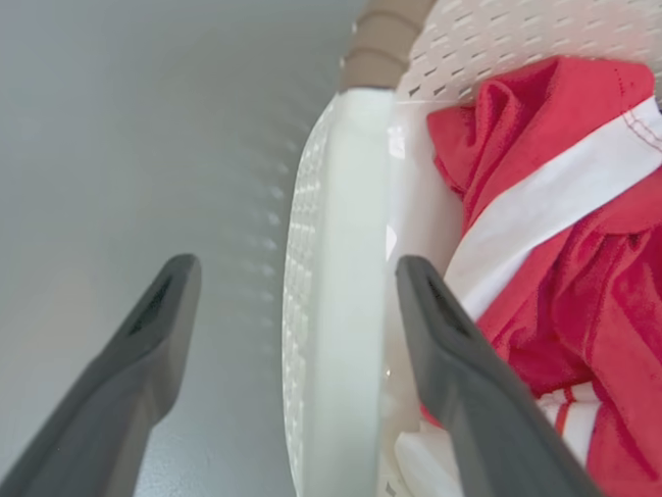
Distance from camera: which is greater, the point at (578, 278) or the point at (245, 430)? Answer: point at (245, 430)
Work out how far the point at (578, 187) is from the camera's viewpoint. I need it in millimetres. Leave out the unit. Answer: 171
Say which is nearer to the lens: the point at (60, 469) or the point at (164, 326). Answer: point at (60, 469)
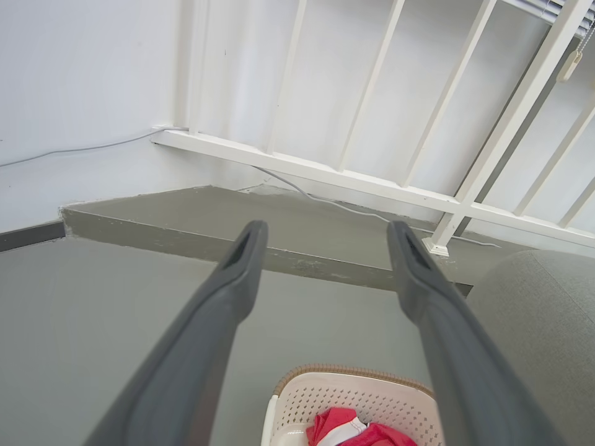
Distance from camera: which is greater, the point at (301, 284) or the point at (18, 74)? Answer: point at (301, 284)
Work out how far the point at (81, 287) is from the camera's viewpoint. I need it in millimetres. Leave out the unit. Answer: 614
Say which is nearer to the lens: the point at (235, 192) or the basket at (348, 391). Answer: basket at (348, 391)
